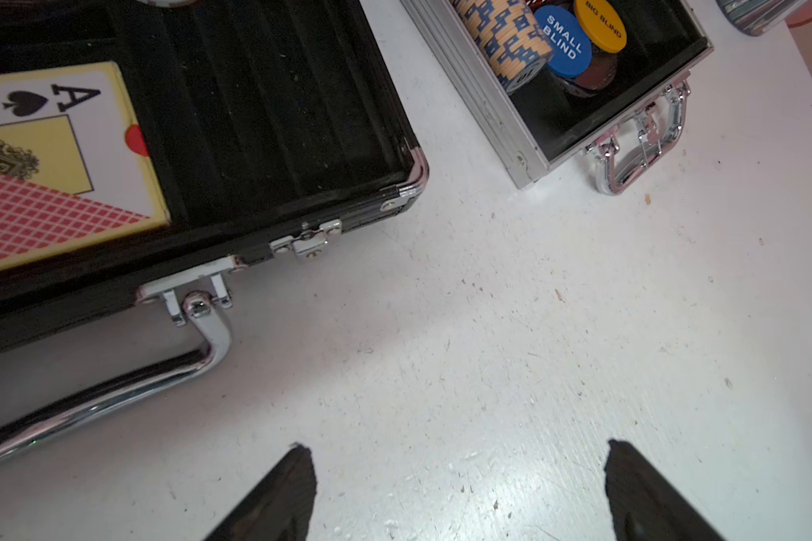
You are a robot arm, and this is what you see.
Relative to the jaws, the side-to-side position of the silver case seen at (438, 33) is 9 millimetres left.
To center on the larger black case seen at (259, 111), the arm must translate left.
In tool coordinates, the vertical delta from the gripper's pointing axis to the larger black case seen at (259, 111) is 62 millimetres up.
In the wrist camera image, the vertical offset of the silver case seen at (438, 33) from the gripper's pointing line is 94 millimetres up.
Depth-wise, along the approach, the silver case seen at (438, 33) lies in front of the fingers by 195 millimetres.
